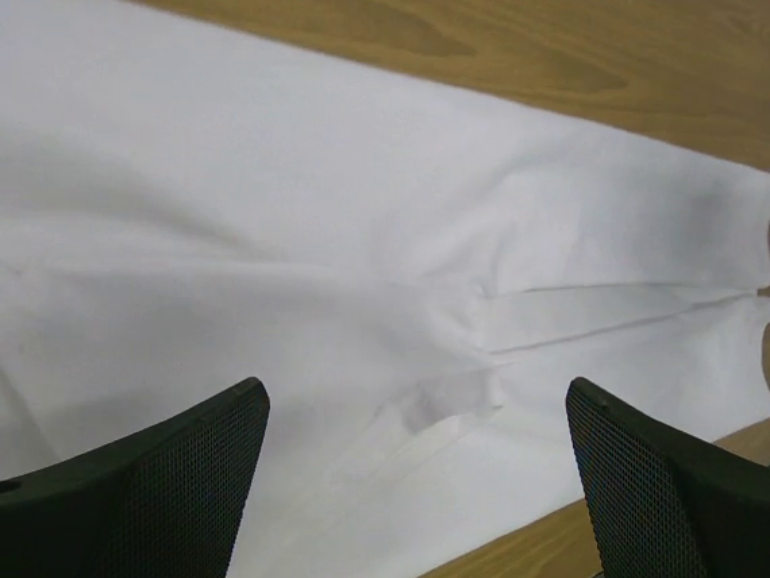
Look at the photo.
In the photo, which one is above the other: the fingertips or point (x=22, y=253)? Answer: In the photo, point (x=22, y=253) is above the fingertips.
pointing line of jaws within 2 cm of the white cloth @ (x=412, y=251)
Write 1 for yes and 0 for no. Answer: 0
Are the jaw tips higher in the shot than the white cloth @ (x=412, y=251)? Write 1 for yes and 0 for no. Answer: 0.
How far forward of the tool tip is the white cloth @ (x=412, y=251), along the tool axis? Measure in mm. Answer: Around 98 mm to go.
